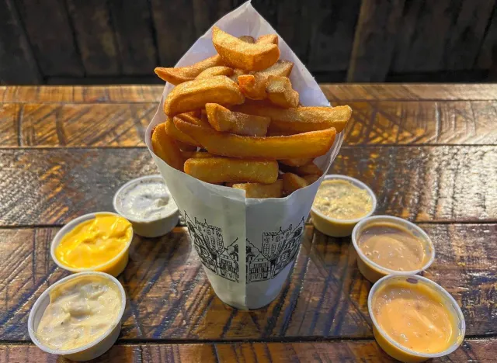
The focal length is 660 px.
<question>So is the thick cut fry located at <261, 144> further from the camera than 70 cm, would you say?</question>
<answer>No</answer>
<question>So is the clear plastic cup rim located at <47, 296> further from the camera than 70 cm, would you say?</question>
<answer>No</answer>
<question>So is the plastic sauce cup located at <378, 269> further from the camera than 23 cm, would you say?</question>
<answer>Yes</answer>
<question>So is the surface at <55, 122> further from the camera than 32 cm, would you say?</question>
<answer>Yes</answer>
<question>So is the dipping sauce located at <415, 316> further from the camera than 100 cm, would you say?</question>
<answer>No</answer>
<question>So is the surface at <240, 232> further from the camera than 90 cm, would you say?</question>
<answer>No</answer>
<question>How far is the surface at <463, 178> from where the picture was taken (centimeters)? Number only.</question>
<answer>57.4</answer>
<question>What's the spatial distance between the dipping sauce located at <415, 316> and the thick cut fry located at <261, 144> (centimeters)? Number only.</question>
<answer>16.2</answer>
